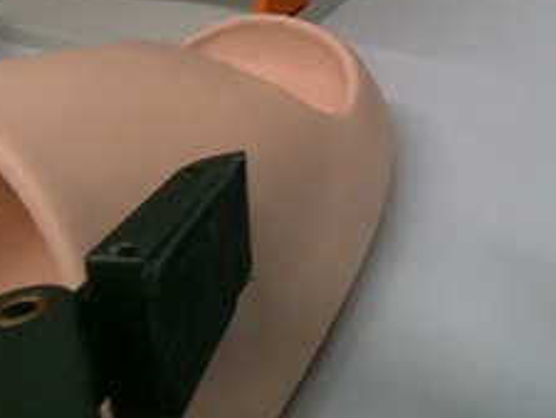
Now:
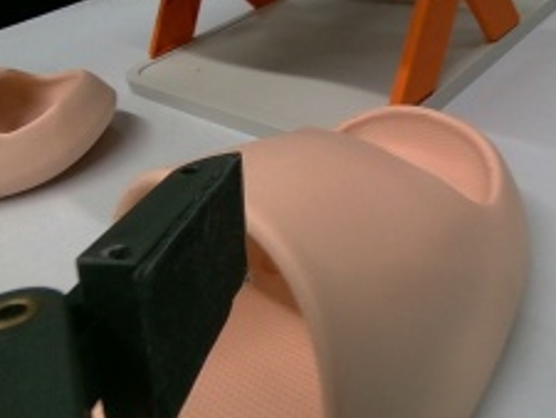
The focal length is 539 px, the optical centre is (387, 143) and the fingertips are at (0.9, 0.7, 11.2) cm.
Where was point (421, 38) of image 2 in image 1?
out of view
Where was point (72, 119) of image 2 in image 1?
out of view
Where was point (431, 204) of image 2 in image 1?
[265, 115]
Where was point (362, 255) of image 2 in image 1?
[152, 174]
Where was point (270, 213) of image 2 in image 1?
[9, 130]
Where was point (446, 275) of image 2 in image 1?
[276, 192]
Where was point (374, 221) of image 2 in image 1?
[177, 134]
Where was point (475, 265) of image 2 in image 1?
[319, 180]
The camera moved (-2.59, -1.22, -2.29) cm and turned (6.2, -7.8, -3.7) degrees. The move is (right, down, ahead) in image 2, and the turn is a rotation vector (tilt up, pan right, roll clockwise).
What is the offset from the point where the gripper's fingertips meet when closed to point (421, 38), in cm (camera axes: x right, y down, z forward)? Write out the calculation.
Same point in image 1: out of view, so can't triangulate
Depth ≈ 27.8 cm
Right of the camera = (x - centre x) * depth / focal length = (421 - 387) * 27.8 / 539 = 1.8 cm
Down from the camera = (y - centre y) * depth / focal length = (38 - 143) * 27.8 / 539 = -5.4 cm
Offset = (right, down, depth) - fingertips = (1.8, -5.4, 27.8) - (0.9, 0.7, 11.2) = (0.9, -6.1, 16.6) cm
Is that point where the fingertips would close? no
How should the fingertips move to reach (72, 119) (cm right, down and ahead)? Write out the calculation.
Same point in image 1: out of view, so can't triangulate
Depth ≈ 29.6 cm
Right of the camera = (x - centre x) * depth / focal length = (72 - 387) * 29.6 / 539 = -17.3 cm
Down from the camera = (y - centre y) * depth / focal length = (119 - 143) * 29.6 / 539 = -1.3 cm
Offset = (right, down, depth) - fingertips = (-17.3, -1.3, 29.6) - (0.9, 0.7, 11.2) = (-18.2, -2.0, 18.4) cm
Is that point where the fingertips would close? no
